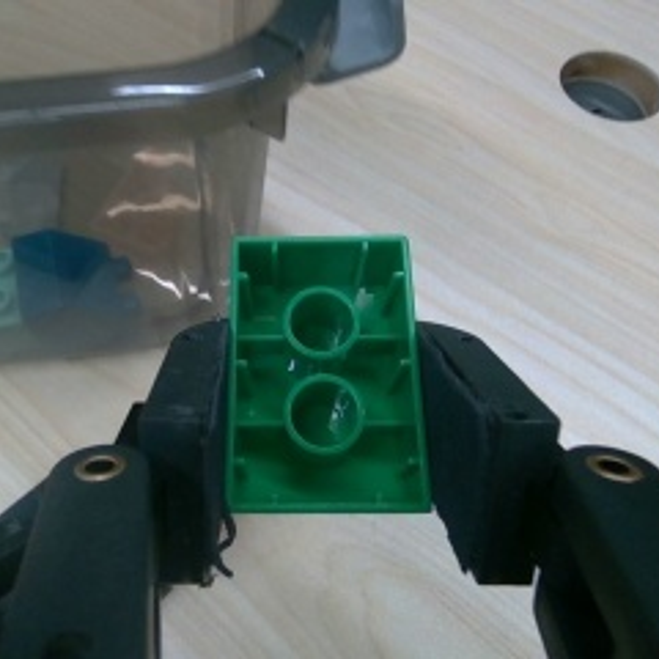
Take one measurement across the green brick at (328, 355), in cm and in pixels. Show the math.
Physical span ≈ 4.3 cm
Endpoints: (328, 240), (328, 512)
Span in the image = 512 - 240 = 272 px
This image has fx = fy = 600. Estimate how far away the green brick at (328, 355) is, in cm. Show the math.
Distance from the camera = focal length × physical span / span in the image = 600 × 4.3 / 272 = 9.5 cm
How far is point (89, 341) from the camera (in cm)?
21.3
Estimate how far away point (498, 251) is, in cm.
24.4
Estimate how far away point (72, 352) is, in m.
0.219
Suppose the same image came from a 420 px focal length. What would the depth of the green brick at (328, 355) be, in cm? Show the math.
Distance from the camera = focal length × physical span / span in the image = 420 × 4.3 / 272 = 6.6 cm
